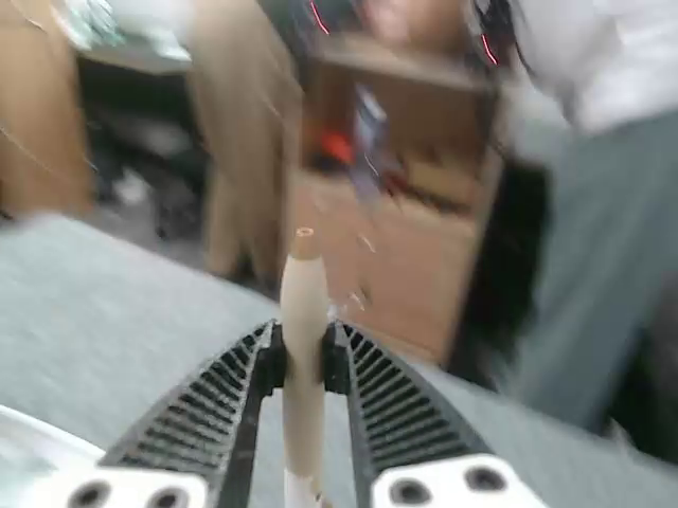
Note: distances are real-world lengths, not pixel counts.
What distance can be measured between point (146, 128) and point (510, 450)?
1697 millimetres

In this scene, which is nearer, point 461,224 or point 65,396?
point 65,396

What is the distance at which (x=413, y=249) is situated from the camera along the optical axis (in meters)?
1.24

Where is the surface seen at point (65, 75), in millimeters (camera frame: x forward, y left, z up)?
(1559, 866, 558)

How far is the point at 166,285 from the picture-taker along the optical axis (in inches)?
23.57

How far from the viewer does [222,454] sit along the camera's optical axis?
0.268ft

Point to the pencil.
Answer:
[302,318]

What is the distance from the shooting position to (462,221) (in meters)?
1.17

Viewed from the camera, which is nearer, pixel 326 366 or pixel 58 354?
pixel 326 366

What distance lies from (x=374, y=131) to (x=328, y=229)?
28.1 centimetres

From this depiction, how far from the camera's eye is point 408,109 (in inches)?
45.46

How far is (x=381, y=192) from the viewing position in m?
1.18

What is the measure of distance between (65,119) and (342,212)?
1.05m

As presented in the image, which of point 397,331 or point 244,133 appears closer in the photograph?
point 244,133

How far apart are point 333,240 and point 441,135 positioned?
0.39 m

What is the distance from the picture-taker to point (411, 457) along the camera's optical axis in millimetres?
83

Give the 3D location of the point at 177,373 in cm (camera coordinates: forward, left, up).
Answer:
(48.7, 15.7, -12.6)

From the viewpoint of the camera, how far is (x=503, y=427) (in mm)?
483
